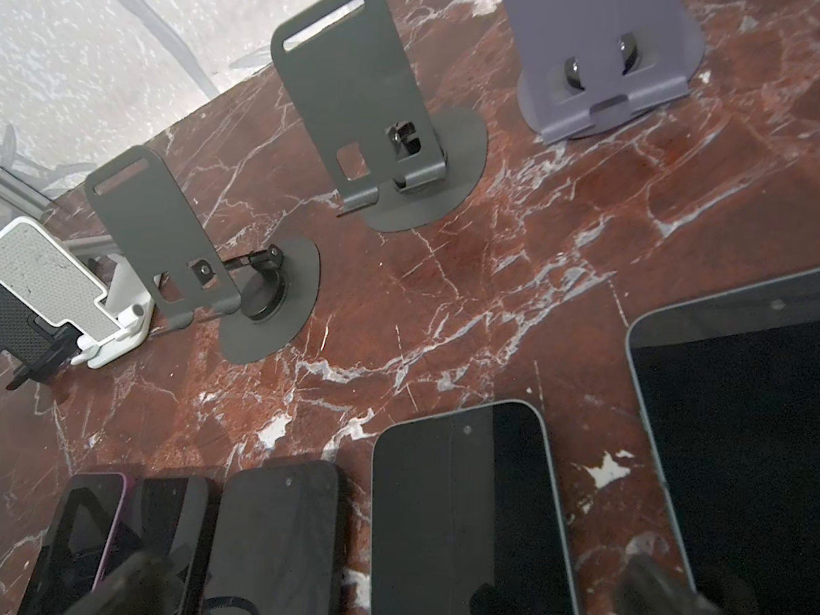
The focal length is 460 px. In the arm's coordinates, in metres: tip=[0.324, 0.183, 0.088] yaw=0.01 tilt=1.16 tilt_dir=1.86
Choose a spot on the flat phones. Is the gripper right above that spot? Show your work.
Flat phones: pixel (477, 559)
Spot straight below the gripper: (499, 602)
Error right in the image ≈ -0.006 m
Error up in the image ≈ 0.012 m
Image right, in the arm's axes = (cos(yaw), sin(yaw)) = (cos(0.01), sin(0.01)) = (1.000, 0.010)
Image up, in the arm's axes = (-sin(yaw), cos(yaw)) = (-0.010, 1.000)
Move = error right × image right + error up × image up = -0.006 × (1.000, 0.010) + 0.012 × (-0.010, 1.000) = (-0.006, 0.012) m
Goal = tip + move = (0.324, 0.183) + (-0.006, 0.012) = (0.318, 0.195) m
Distance to move = √((-0.006)² + 0.012²) = 0.013 m
Lined up (within 0.02 m)? 0.013 < 0.02, so yes
